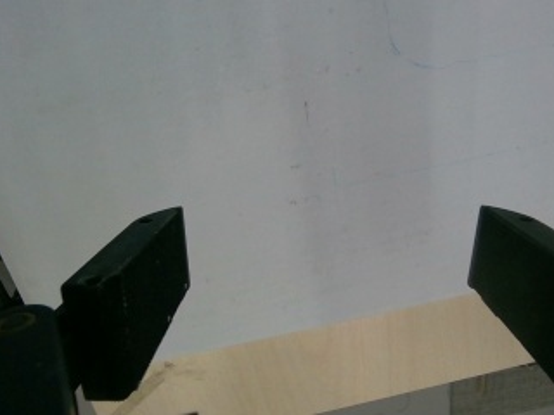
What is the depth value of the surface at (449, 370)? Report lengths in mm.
Estimated at 377 mm.
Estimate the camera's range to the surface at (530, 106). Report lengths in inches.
11 in or so.
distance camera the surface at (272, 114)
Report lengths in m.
0.26 m, roughly.
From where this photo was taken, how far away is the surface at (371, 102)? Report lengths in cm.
Close to 26 cm.
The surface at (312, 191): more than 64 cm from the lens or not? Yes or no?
no
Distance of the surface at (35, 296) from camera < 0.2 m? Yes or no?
no
